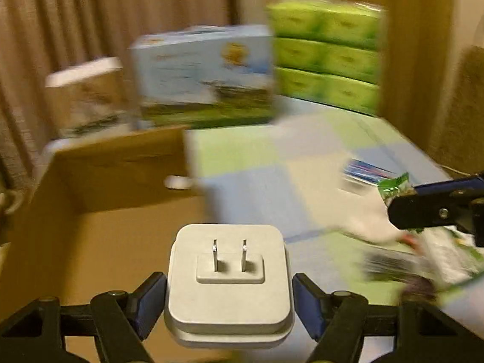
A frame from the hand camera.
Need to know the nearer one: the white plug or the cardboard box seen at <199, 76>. The white plug
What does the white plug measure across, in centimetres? 5.2 cm
